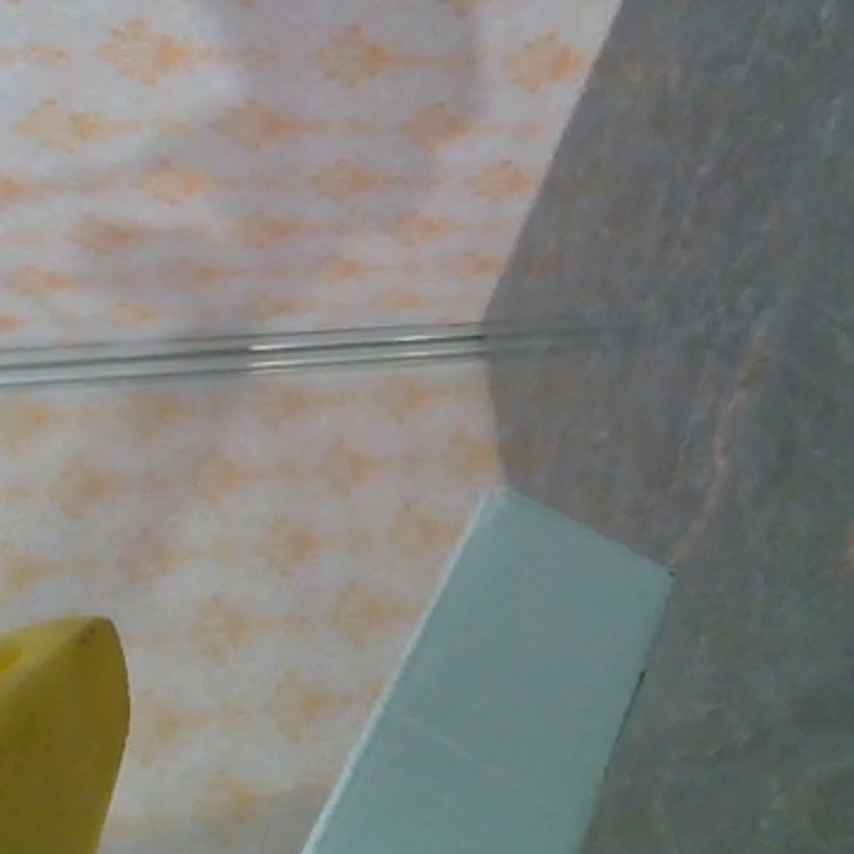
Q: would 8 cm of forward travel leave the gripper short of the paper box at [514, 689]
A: Nope.
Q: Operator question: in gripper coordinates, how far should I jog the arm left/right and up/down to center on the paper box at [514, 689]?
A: Right 0.4 cm, down 6.3 cm.
